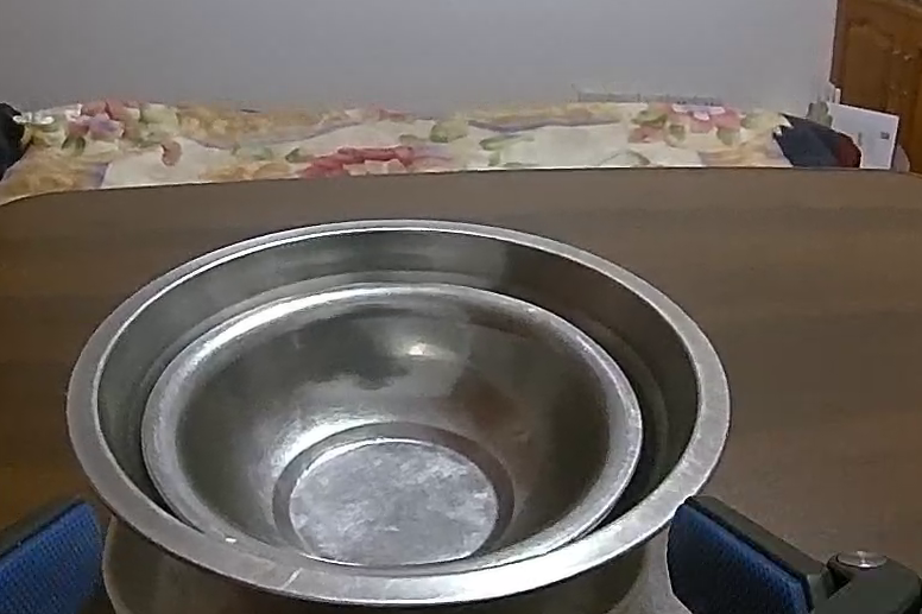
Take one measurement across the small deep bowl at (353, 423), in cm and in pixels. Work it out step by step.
Physical size ≈ 13.8 cm
Edges: (143, 423), (642, 423)
Size in the image = 642 − 143 = 499 px
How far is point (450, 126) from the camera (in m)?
1.57
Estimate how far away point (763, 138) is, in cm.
150.5
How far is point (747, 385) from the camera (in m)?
0.36
